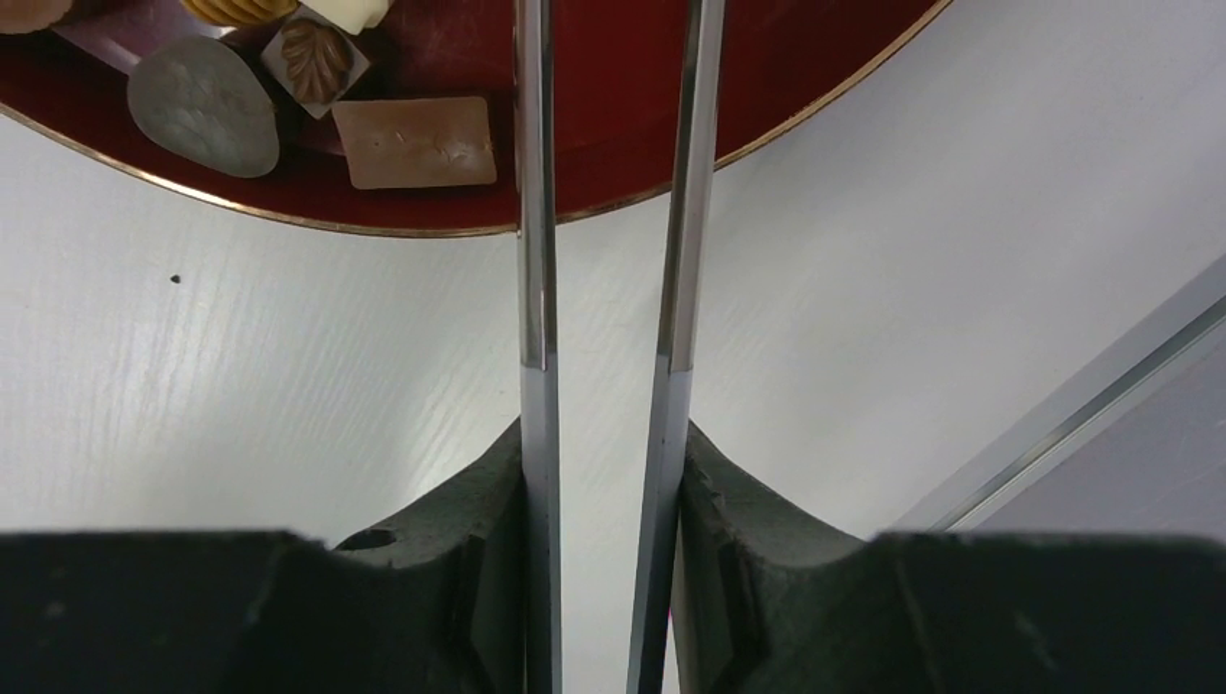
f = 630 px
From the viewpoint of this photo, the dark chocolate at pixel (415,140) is 14.8 centimeters away.
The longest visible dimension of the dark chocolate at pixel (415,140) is 3.5 centimeters.
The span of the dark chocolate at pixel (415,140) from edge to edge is 2.0 centimeters.
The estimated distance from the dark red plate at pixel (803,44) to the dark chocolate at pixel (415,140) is 9.4 centimeters.
